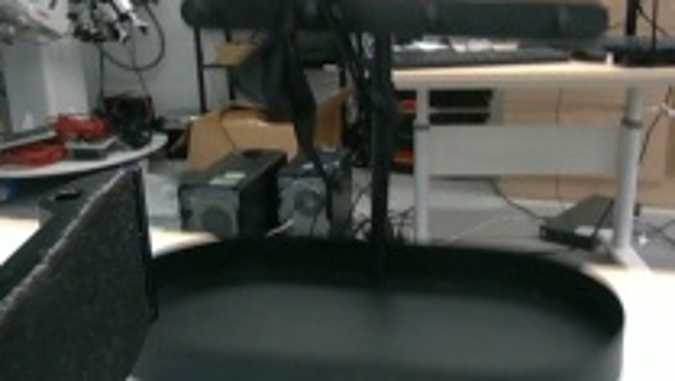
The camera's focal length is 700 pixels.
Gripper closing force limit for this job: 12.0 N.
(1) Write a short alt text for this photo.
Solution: A black, round-ended tray with an upright post stands in the foreground of a cluttered workspace with computer towers on the floor behind it.
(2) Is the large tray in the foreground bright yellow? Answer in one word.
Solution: No
(3) Work out how far the tray at 385,330 is from the camera's viewpoint. Reply in plain English.
Solution: The tray at 385,330 lies at roughly 0.42 meters from the camera.
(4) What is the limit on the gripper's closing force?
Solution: The gripper's closing force is limited to 12.0 N.
(5) which is nearer, the point at 282,240 or the point at 508,214
Reply in plain English.
Solution: Between the point at 282,240 and the point at 508,214, the lens is nearest to the point at 282,240.
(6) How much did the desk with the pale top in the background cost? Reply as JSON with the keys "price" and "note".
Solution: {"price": null, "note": "The photo doesn't show what the desk cost, so I can't tell."}
